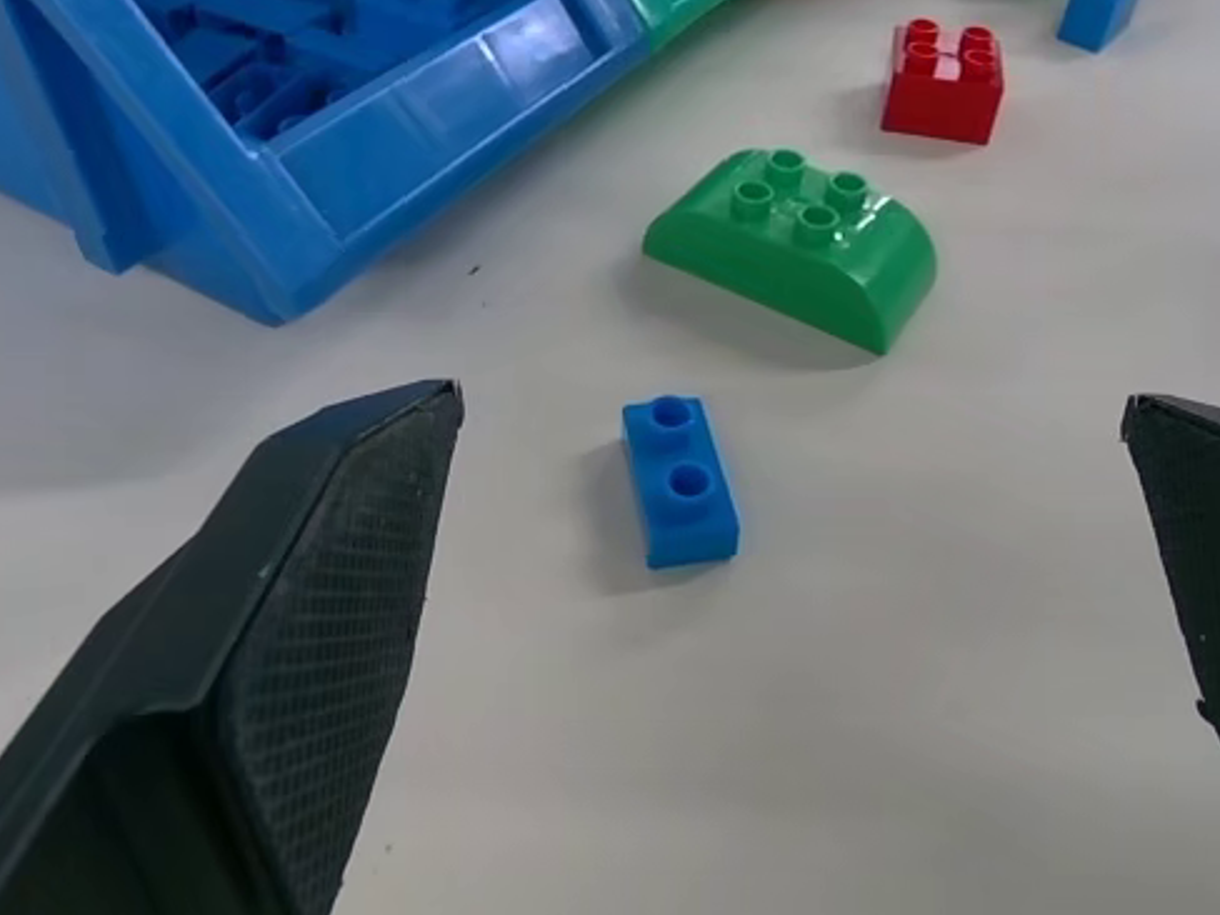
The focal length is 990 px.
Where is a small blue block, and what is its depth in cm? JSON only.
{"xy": [683, 491], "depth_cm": 18.7}
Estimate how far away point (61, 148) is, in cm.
19.1
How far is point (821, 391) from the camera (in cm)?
22.1
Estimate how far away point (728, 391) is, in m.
0.22
